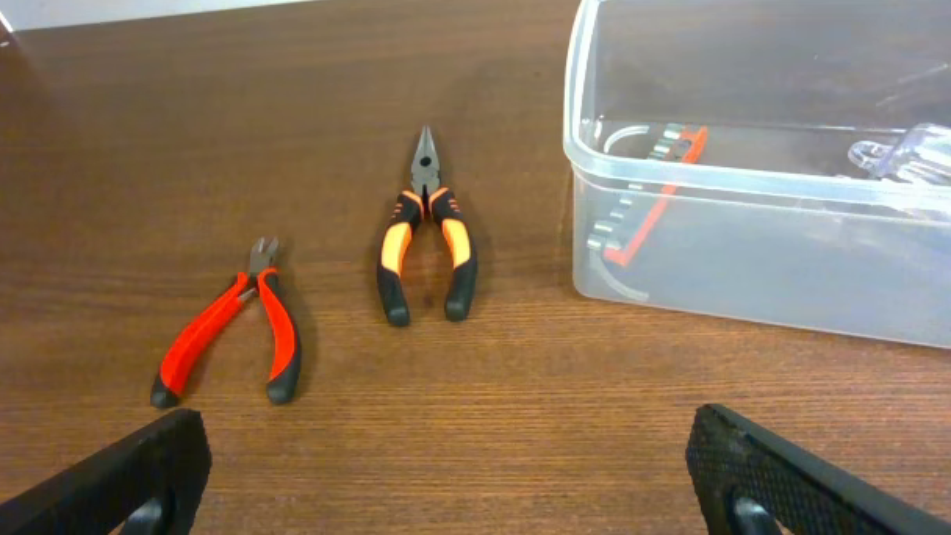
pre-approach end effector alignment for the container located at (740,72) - 181 mm to the right, 36 mm up.
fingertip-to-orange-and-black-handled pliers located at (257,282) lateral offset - 110 mm to the left.
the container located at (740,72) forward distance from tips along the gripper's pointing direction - 264 mm.
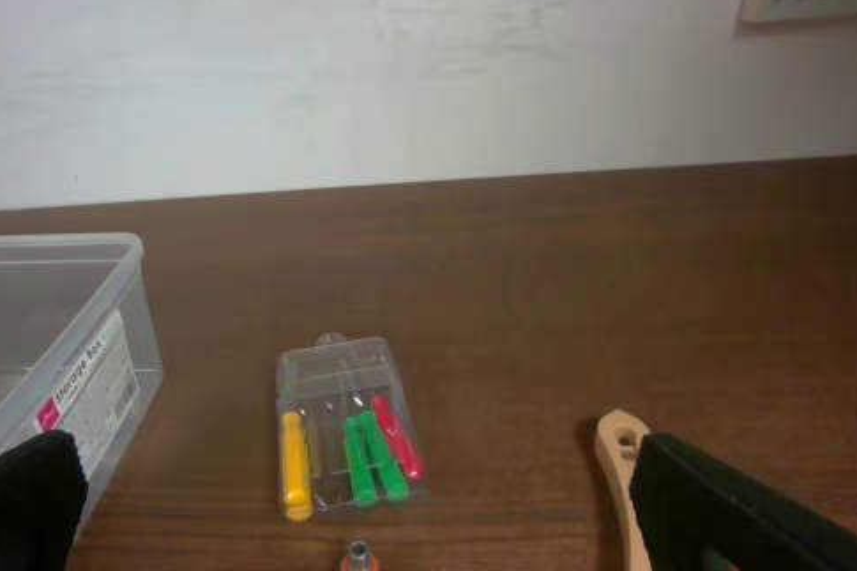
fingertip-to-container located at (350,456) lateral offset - 3 mm to the left.
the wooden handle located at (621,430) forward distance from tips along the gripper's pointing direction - 154 mm.
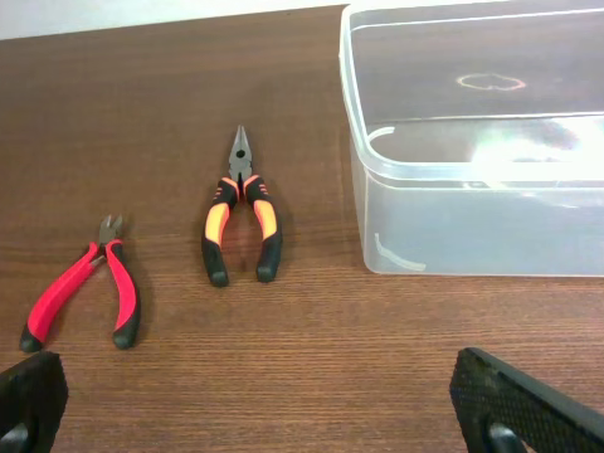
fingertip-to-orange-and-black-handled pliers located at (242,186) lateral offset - 15 mm to the left.
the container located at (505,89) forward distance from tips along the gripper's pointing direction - 264 mm.
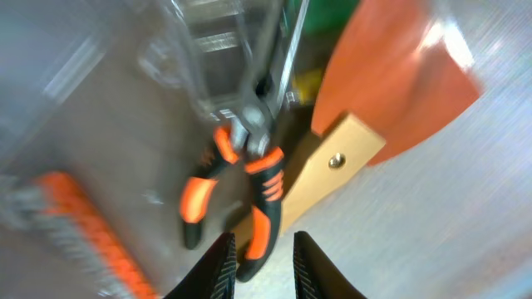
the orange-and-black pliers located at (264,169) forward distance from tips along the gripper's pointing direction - 45 mm.
